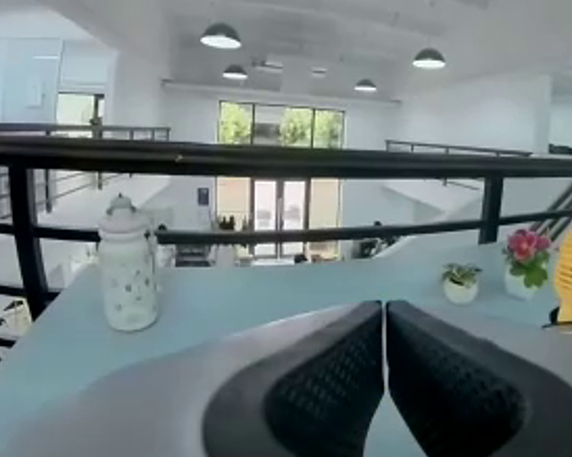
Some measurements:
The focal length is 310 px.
Input: Pixel (339, 44) — depth? (Unit: cm) A rough figure will do. Write numbers in words.
Output: Five hundred eleven centimetres
Input: Determine the distance from pixel (228, 119) to pixel (201, 284). (Unit: cm) A rough figure will do. Write numbers in words.
Output: Five hundred sixty-four centimetres
Input: distance pixel (339, 44) and pixel (180, 117)
(Unit: cm) A rough figure will do. Write numbers in words.
Output: Three hundred twenty-four centimetres
Input: What's the range from the camera to pixel (431, 380)? (Unit: cm) A rough figure will do. Write numbers in words.
Output: Nine centimetres
